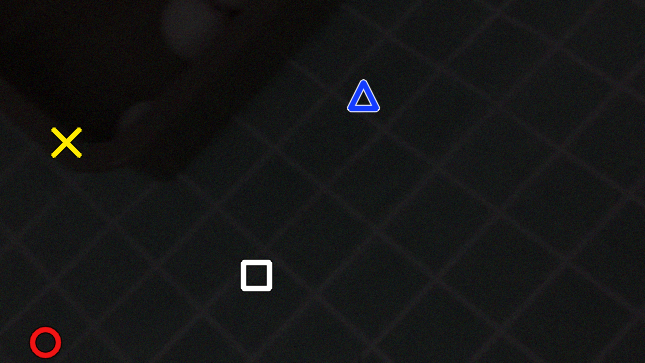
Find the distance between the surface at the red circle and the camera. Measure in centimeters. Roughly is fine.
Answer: 45 cm
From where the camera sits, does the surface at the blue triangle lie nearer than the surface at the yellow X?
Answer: Nope
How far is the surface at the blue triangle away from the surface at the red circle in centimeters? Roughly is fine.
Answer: 22 cm
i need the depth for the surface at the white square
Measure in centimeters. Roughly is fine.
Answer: 45 cm
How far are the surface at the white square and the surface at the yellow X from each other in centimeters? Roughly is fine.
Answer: 12 cm
